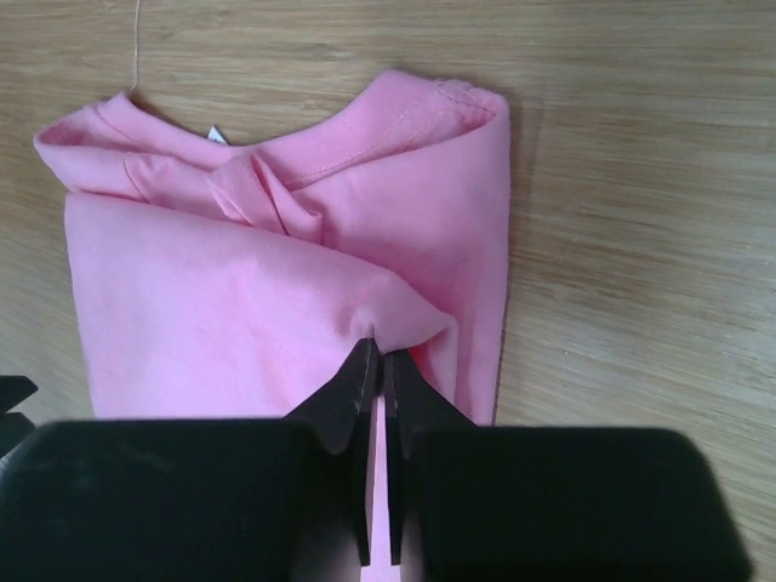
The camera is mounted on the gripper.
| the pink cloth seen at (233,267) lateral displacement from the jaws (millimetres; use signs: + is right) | -57 |
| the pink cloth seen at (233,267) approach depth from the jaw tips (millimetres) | 40 |
